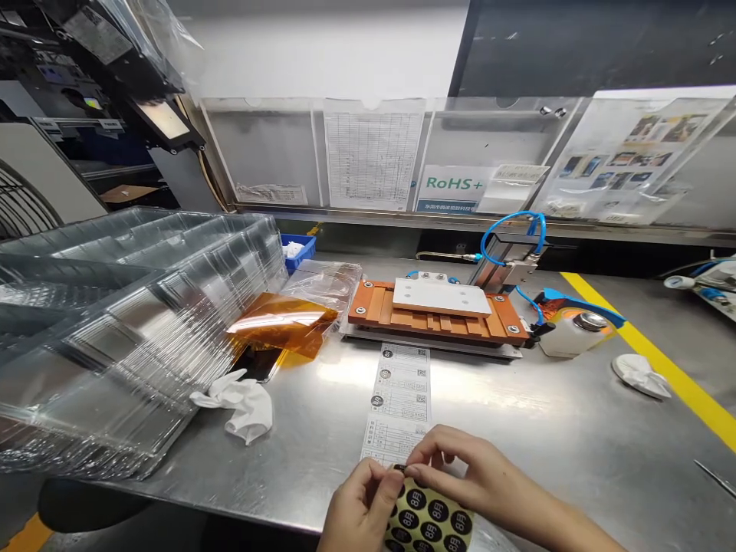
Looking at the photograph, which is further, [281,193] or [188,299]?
[281,193]

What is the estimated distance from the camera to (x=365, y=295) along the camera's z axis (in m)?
0.483

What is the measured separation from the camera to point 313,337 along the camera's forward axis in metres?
0.473

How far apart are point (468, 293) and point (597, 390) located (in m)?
0.295

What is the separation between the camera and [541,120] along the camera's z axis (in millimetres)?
482

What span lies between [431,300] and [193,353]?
0.377m

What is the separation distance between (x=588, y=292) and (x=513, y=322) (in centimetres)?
41.8

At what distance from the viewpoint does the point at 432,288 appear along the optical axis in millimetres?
475

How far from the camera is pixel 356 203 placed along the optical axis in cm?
65.8

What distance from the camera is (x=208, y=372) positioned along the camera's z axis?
13.69 inches

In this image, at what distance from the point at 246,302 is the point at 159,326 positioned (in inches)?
6.70

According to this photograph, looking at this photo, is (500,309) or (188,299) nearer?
(188,299)

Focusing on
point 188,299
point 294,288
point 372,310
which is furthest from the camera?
point 294,288

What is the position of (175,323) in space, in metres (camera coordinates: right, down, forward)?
(-0.232, 0.077, 0.282)

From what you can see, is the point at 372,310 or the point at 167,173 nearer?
the point at 372,310

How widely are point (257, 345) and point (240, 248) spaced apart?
0.759 ft

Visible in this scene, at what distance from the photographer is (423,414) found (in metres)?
0.368

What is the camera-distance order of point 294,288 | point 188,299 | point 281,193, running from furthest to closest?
point 281,193, point 294,288, point 188,299

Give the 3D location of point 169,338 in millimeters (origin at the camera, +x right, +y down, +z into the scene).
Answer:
(-234, 97, 275)

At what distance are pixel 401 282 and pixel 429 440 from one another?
31.4cm

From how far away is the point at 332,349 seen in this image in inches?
18.26

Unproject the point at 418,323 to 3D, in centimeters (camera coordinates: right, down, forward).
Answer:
(8.8, 11.1, 42.8)

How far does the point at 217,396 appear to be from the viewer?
342 millimetres
